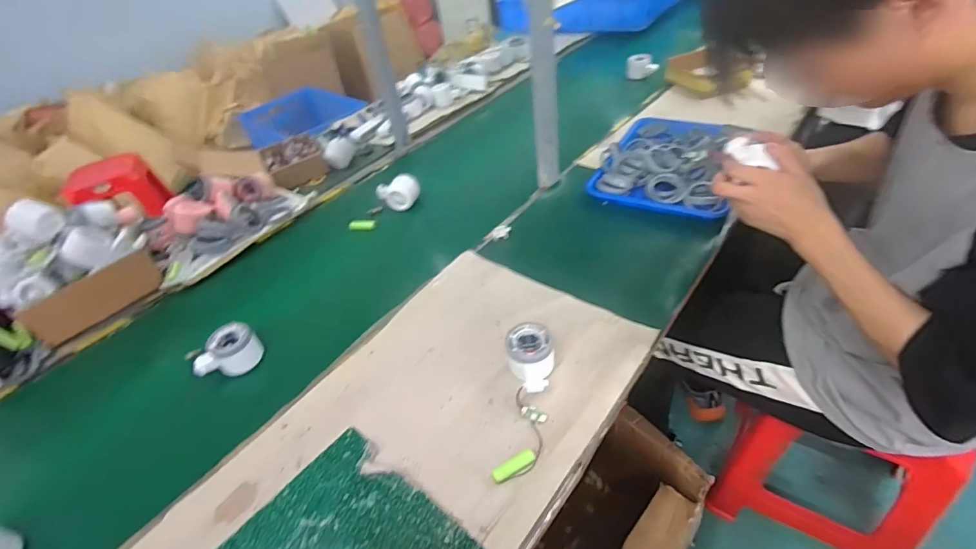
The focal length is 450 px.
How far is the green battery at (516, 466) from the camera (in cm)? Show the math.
Edge pixels: (493, 479), (535, 453)
Physical span: about 5.3 cm
Span in the image = sqrt((535 - 493)^2 + (479 - 453)^2) = 49 px
Distance from the camera = focal length * physical span / span in the image = 450 * 5.3 / 49 = 48.7 cm
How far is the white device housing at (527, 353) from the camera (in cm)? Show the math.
Edge pixels: (530, 322), (530, 393)
Physical span: about 8.8 cm
Span in the image = 393 - 322 = 71 px
Distance from the camera = focal length * physical span / span in the image = 450 * 8.8 / 71 = 55.8 cm
